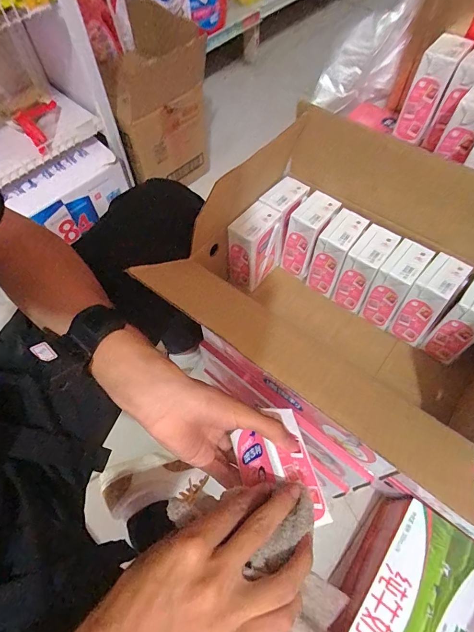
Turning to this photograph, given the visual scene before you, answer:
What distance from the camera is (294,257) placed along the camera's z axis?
524mm

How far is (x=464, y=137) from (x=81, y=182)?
2.701 ft

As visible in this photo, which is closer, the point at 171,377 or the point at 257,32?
the point at 171,377

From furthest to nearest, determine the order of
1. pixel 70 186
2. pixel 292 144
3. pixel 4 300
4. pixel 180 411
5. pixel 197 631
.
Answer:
pixel 70 186, pixel 4 300, pixel 292 144, pixel 180 411, pixel 197 631

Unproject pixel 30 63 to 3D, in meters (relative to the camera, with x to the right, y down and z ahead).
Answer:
(-0.537, -0.651, 0.936)

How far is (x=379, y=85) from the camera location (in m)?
0.579

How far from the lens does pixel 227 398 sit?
1.055 ft

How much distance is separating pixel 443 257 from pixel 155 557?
1.423 feet

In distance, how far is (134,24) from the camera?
1.061 metres

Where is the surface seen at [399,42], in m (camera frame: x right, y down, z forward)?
(0.234, -0.393, 0.529)

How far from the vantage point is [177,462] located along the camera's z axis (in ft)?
2.130

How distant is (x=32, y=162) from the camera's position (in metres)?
0.804

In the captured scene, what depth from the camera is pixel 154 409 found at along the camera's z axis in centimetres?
30.2

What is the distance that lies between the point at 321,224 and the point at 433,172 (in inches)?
5.28

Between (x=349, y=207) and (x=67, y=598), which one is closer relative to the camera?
(x=67, y=598)

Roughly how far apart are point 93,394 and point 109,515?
0.961ft

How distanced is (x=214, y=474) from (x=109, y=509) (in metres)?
0.372

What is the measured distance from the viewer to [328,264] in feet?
1.594

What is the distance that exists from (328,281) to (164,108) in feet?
2.430

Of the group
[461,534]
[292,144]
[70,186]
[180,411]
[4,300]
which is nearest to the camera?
[180,411]

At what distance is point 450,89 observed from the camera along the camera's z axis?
460mm

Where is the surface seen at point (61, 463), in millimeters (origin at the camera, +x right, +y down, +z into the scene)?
(-202, 170, 397)
